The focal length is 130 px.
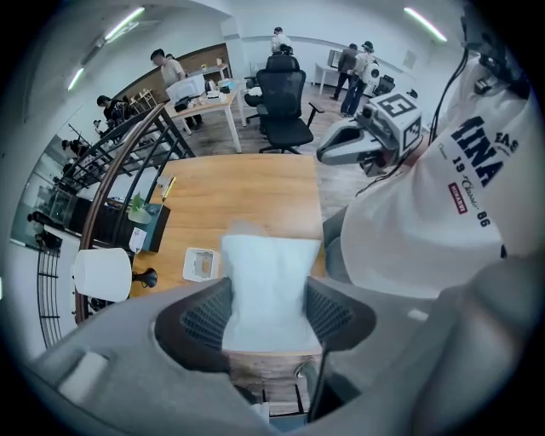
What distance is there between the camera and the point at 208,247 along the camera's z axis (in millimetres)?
539

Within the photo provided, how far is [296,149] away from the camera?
174.5 centimetres

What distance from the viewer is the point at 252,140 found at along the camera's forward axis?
1885 millimetres

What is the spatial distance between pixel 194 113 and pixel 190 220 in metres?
1.398

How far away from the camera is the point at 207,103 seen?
1072 millimetres

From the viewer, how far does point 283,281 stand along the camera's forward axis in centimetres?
8.6

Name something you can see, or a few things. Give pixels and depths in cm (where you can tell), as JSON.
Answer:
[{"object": "small white container", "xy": [200, 264], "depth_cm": 50.5}, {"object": "white packet", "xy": [271, 273]}]

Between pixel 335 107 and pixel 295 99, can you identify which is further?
pixel 335 107

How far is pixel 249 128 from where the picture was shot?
2.023m

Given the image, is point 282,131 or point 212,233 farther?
point 282,131

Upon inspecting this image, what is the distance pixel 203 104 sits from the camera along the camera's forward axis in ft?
3.554

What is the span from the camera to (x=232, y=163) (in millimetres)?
706

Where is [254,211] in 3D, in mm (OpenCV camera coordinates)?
(-74, -21, 594)

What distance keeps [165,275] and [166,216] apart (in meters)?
0.306

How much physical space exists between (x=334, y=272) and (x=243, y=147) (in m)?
1.991

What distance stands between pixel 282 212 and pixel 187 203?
50.2cm

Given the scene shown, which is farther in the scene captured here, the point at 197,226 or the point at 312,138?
the point at 312,138

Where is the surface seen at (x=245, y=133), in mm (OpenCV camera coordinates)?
(-418, -1427, 1972)
